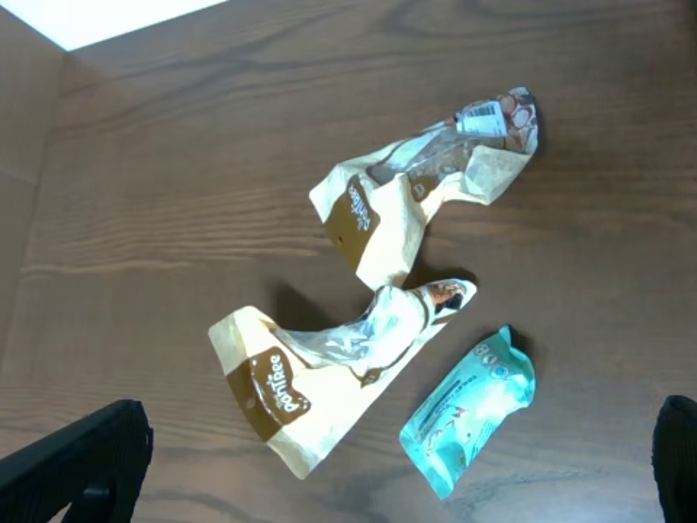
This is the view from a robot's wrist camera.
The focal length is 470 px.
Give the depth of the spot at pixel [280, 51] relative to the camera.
55.2 centimetres

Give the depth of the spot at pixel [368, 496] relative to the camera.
39.3 centimetres

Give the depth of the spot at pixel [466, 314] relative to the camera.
39.4 centimetres

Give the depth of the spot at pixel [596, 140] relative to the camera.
38.3 centimetres

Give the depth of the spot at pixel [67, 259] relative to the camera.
61.7 centimetres

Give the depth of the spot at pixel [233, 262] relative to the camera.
50.7 centimetres

